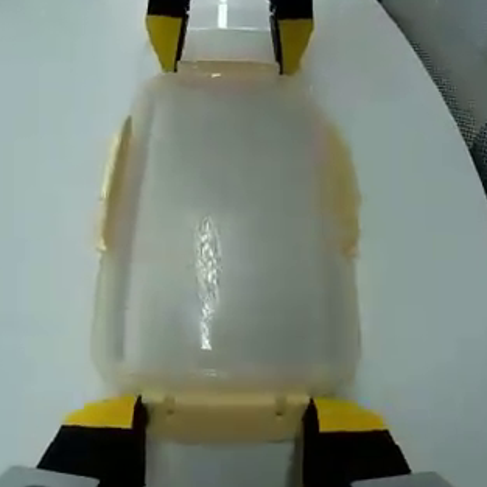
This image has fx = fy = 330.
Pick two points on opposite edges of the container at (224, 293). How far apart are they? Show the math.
Physical span ≈ 12.0 cm
Edge pixels: (101, 227), (356, 229)
Apparent span = √((356 − 101)² + (229 − 227)²) = 255 px
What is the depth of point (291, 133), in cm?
17.0
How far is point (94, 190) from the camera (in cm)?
15.9
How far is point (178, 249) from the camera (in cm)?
14.3
